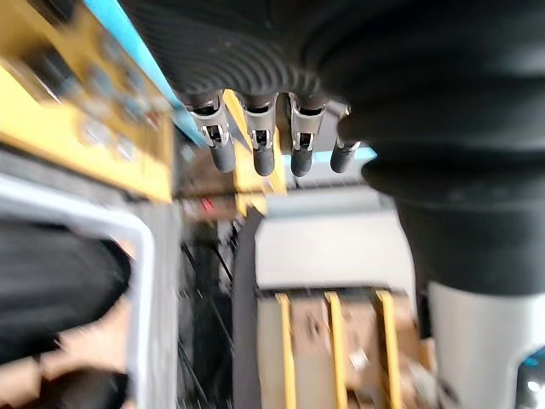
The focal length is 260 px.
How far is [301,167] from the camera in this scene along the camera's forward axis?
18.2 centimetres

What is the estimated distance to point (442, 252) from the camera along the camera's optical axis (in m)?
0.059

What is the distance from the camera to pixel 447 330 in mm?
64

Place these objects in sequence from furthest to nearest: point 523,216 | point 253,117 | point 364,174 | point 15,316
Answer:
1. point 15,316
2. point 253,117
3. point 364,174
4. point 523,216

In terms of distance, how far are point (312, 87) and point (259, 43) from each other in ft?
0.073

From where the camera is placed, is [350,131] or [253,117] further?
[253,117]

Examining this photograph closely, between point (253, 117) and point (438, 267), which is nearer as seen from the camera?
point (438, 267)

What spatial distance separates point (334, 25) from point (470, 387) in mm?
87

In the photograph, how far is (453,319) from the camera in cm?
6.2

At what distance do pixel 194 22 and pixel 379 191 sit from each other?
61 mm

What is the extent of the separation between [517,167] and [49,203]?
408mm

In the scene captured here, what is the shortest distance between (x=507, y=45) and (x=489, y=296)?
4.7cm

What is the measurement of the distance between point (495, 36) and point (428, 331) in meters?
0.069

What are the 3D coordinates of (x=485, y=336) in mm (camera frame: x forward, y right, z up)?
(56, 45, -27)

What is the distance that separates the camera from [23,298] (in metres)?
0.237

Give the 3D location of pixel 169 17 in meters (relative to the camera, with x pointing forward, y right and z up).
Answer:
(0.061, -0.026, 0.046)

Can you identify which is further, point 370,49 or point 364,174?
point 364,174

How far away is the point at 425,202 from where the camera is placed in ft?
0.182

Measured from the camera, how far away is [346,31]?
0.052 meters

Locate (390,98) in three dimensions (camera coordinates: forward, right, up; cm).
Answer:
(5.4, 2.3, 2.4)

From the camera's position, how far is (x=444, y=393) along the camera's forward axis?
69 mm

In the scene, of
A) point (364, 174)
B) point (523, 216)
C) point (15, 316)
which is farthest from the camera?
point (15, 316)

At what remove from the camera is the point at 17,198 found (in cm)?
27.0
